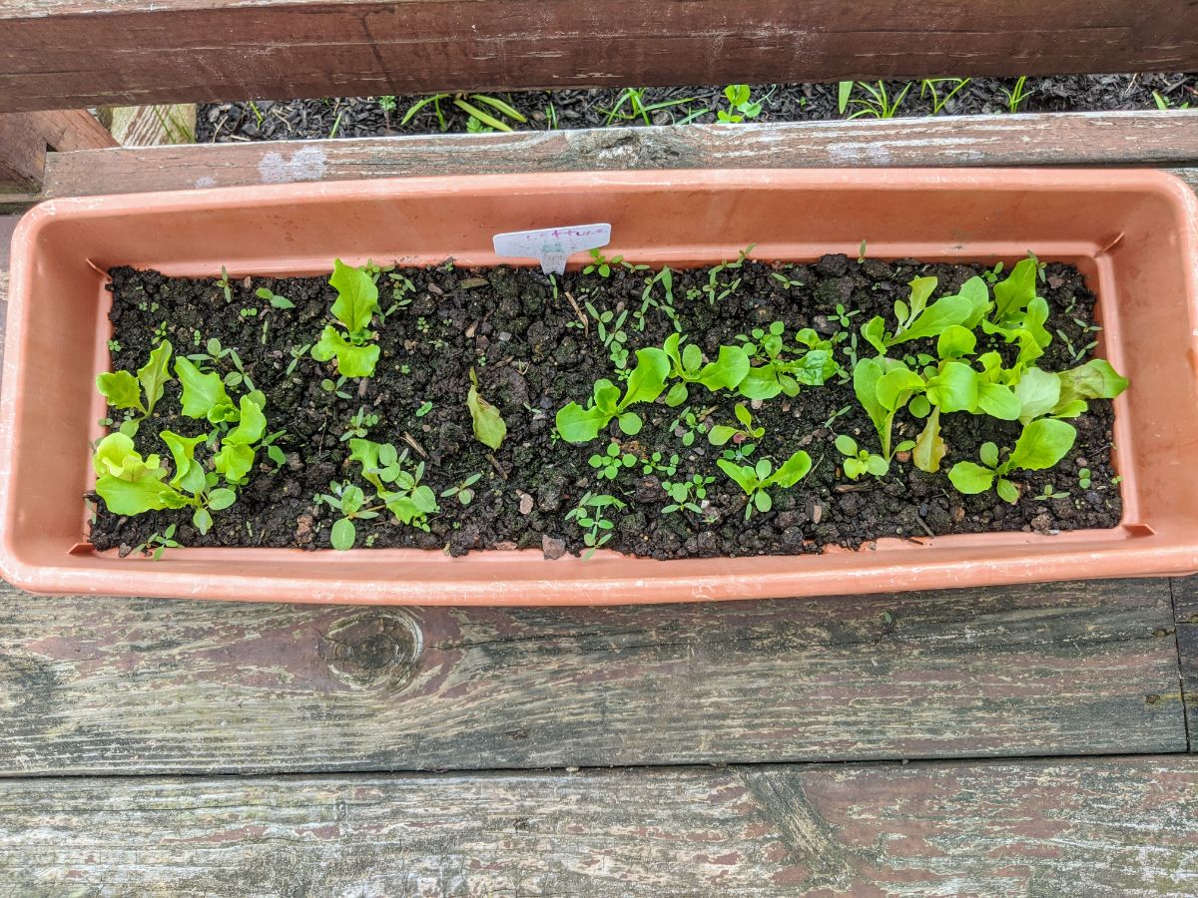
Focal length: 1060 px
Input: depth of the green sprout in garden bed at (352, 323)
[A] 72 centimetres
[B] 45 centimetres
Output: [A] 72 centimetres
Input: Give me the depth of the lettuce seedling at (152, 481).
[A] 44 centimetres
[B] 69 centimetres
[C] 107 centimetres
Output: [B] 69 centimetres
Input: Judge whether the white plastic plant marker lies more than 100 centimetres away from the camera.
[A] No
[B] Yes
Output: [A] No
Input: Is the point at (1169, 357) less than 40 centimetres from the camera?
[A] Yes
[B] No
Output: [B] No
Input: Find the distance between the point at (1105, 344) and the camera.
[A] 181 centimetres
[B] 115 centimetres
[C] 47 centimetres
[D] 74 centimetres
Output: [D] 74 centimetres
Input: Not the pixel distance, the real one: how far is the green sprout in garden bed at (352, 323) from the lettuce seedling at (152, 481)?
[A] 25 centimetres
[B] 16 centimetres
[C] 38 centimetres
Output: [B] 16 centimetres
